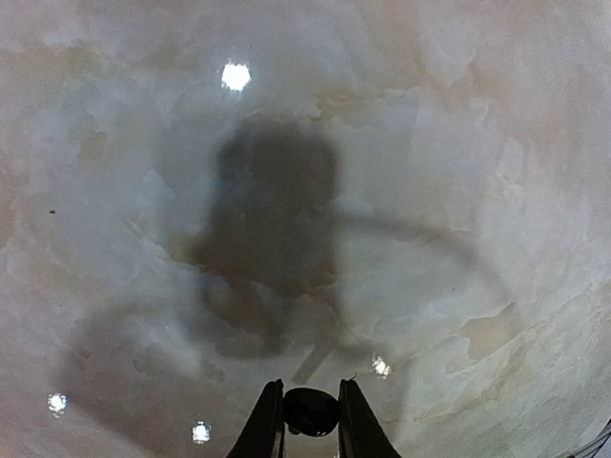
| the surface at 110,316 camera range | 98 millimeters |
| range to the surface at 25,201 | 82 millimeters |
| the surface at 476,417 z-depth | 149 millimeters |
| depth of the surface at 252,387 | 115 millimeters |
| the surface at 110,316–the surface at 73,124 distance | 66 millimeters |
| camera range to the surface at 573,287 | 135 millimeters |
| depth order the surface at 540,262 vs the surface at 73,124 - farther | The surface at 540,262 |
